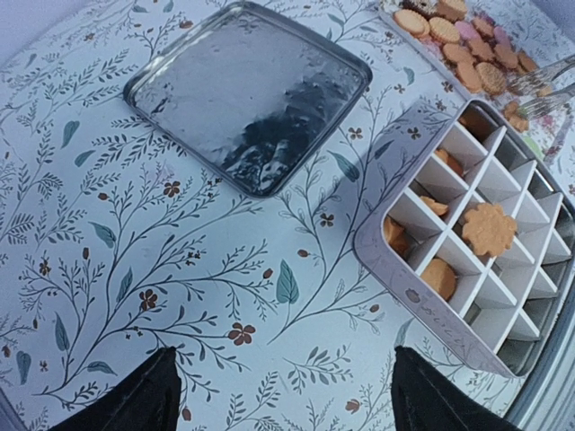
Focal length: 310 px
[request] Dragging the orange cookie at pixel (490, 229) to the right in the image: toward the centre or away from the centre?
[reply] away from the centre
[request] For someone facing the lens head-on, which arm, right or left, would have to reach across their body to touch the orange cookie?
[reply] right
